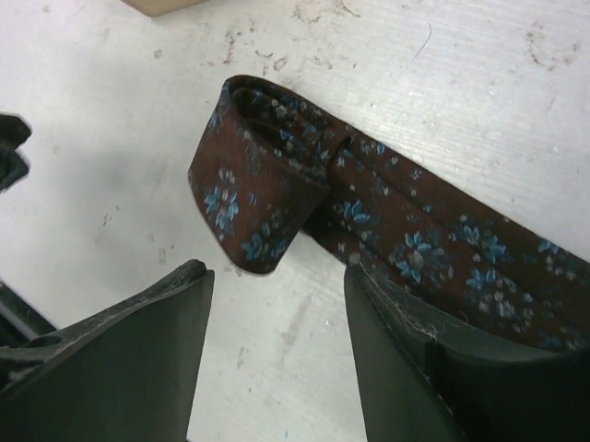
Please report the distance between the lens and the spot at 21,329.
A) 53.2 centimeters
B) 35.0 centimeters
B)
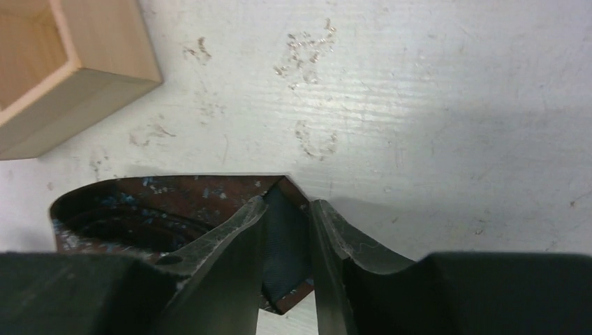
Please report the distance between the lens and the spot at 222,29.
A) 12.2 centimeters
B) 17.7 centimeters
B)
